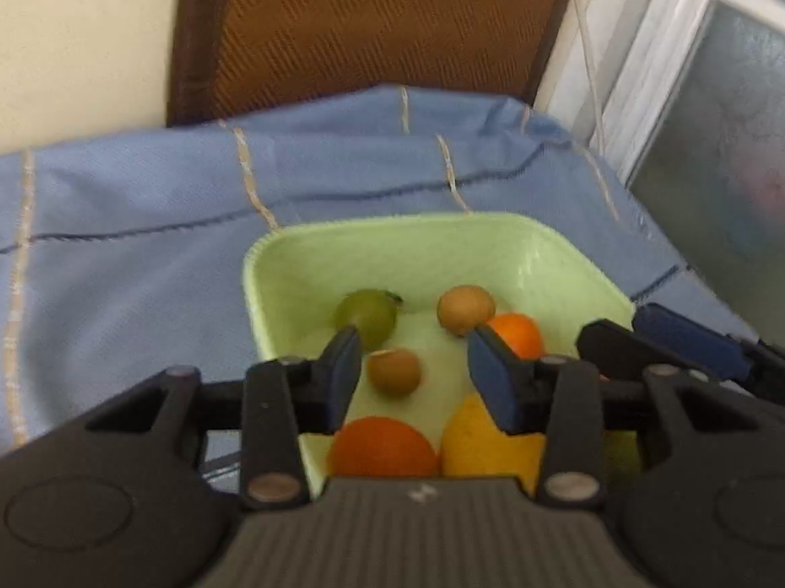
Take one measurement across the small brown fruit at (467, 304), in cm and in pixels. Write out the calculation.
True span ≈ 2.8 cm
Opposite edges: (440, 323), (487, 292)
Span in the image = √((487 − 440)² + (323 − 292)²) = 56 px
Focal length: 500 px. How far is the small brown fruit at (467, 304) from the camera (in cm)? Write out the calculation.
Depth = focal length × true span / span in the image = 500 × 2.8 / 56 = 25.0 cm
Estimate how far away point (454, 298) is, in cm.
24.8
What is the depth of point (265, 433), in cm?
7.2
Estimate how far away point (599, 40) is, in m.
0.520
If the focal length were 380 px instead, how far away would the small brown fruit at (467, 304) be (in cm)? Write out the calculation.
Depth = focal length × true span / span in the image = 380 × 2.8 / 56 = 19.0 cm
